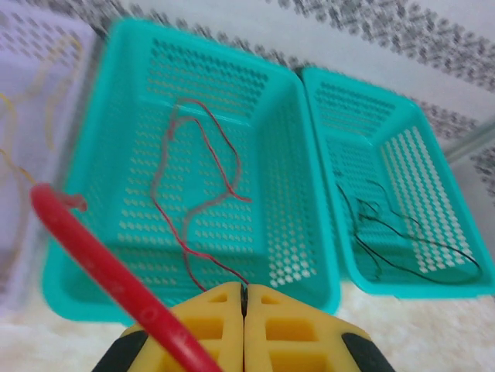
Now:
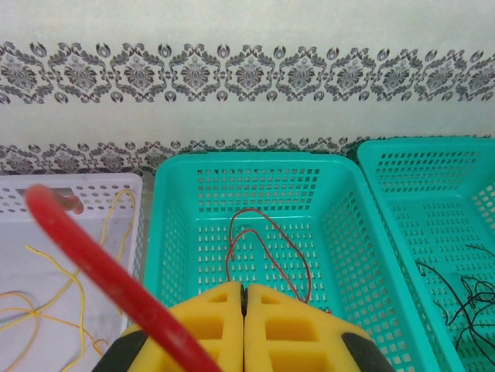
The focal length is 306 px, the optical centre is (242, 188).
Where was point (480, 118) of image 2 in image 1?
[402, 75]
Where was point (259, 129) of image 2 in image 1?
[221, 20]
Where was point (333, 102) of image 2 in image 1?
[294, 14]
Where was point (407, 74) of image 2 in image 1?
[359, 5]
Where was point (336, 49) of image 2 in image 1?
out of view
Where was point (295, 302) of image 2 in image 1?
on the gripper
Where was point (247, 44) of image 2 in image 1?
out of view
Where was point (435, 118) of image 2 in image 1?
[370, 63]
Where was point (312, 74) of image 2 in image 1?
out of view
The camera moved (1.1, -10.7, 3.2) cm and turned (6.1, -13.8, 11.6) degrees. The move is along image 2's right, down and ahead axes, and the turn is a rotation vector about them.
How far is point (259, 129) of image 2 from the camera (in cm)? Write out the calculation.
In image 1: (221, 20)
Lens distortion: small
Without the rotation = (221, 20) rotated by (-6.1, 13.8, -11.6) degrees = (265, 60)
Parallax in y = 60 - 129 = -69 px
Pixels from centre = 60 - 188 = -128 px
Depth = (focal length × move down - pixels from centre × move ahead) / parallax = (306 × (-10.7) - (-128) × 3.2) / (-69) = (-3274.2 - (-409.6)) / (-69) = -2864.6 / (-69) = 41.5 cm
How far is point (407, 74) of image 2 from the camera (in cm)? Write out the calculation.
In image 1: (359, 5)
Lens distortion: small
Without the rotation = (359, 5) rotated by (-6.1, 13.8, -11.6) degrees = (402, 1)
Parallax in y = 1 - 74 = -73 px
Pixels from centre = 1 - 188 = -187 px
Depth = (focal length × move down - pixels from centre × move ahead) / parallax = (306 × (-10.7) - (-187) × 3.2) / (-73) = (-3274.2 - (-598.4)) / (-73) = -2675.8 / (-73) = 36.7 cm
